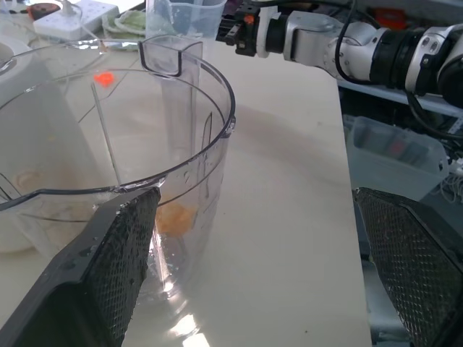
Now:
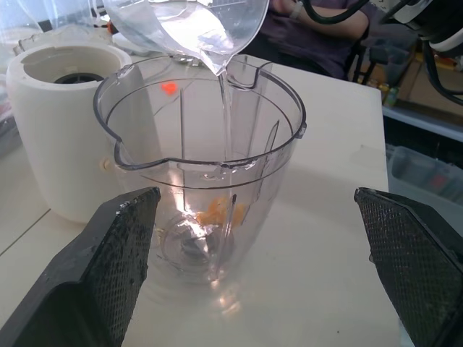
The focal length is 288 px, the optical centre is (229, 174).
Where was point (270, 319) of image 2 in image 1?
[233, 329]
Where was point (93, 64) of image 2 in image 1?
out of view
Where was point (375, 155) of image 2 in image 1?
[333, 131]
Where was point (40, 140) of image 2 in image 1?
out of view
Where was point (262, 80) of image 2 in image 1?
[192, 67]
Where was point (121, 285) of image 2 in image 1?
on the gripper
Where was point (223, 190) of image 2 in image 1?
hidden
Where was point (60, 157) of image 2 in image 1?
out of view
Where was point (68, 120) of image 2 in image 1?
out of view
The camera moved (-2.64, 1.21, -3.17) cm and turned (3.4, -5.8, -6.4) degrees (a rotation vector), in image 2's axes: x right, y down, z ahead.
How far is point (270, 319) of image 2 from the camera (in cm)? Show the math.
Same point in image 1: (233, 329)
Lens distortion: small
Corrected for the turn = (233, 329) rotated by (-3.4, 5.8, 6.4) degrees = (244, 353)
Disparity in y = 353 - 319 = 34 px
Pixels from centre = 353 - 174 = 179 px
Depth = (focal length * move down - pixels from centre * move ahead) / disparity = (288 * 1.21 - 179 * (-3.17)) / 34 = (348.48 - (-567.43)) / 34 = 915.91 / 34 = 26.9 cm
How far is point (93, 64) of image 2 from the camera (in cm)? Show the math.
Same point in image 1: out of view, so can't triangulate
Depth ≈ 29.4 cm
